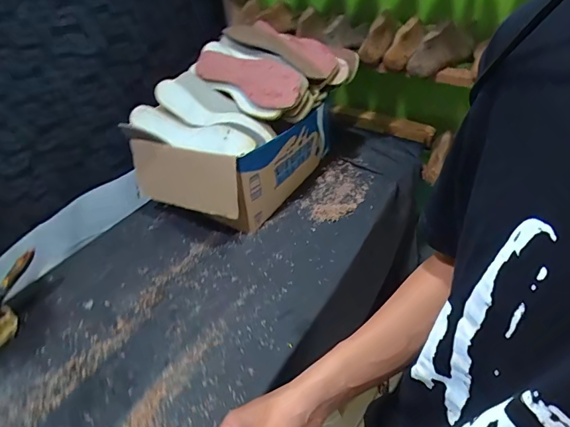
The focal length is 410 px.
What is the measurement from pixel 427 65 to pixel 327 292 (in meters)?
0.482

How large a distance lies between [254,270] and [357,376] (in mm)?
327

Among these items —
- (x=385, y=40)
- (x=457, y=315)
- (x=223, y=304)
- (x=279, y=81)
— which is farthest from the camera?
(x=385, y=40)

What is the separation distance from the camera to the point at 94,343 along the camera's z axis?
2.110 feet

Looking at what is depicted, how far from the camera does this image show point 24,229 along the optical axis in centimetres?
85.3

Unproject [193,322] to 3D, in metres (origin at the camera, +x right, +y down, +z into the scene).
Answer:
(-0.143, 0.170, 0.634)

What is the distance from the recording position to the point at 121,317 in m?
0.676

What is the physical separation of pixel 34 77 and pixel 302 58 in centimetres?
49.8

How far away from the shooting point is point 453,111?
112.6 cm

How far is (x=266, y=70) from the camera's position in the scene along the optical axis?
2.505 feet

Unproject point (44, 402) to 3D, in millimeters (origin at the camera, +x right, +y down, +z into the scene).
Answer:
(-341, 268, 574)

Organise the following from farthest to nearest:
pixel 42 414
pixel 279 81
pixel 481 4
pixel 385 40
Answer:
pixel 481 4 > pixel 385 40 > pixel 279 81 > pixel 42 414

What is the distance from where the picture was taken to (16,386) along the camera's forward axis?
0.582m

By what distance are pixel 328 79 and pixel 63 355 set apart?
0.660 meters

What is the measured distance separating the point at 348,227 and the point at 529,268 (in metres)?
0.573

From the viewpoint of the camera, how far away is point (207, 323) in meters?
0.633

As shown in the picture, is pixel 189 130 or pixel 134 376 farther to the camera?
pixel 189 130

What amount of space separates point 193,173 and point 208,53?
0.228 m

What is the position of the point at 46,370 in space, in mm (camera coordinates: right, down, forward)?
(-359, 235, 610)

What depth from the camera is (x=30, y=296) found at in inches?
27.01

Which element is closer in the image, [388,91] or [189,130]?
[189,130]

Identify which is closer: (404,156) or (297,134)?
(297,134)

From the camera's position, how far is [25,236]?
2.793ft
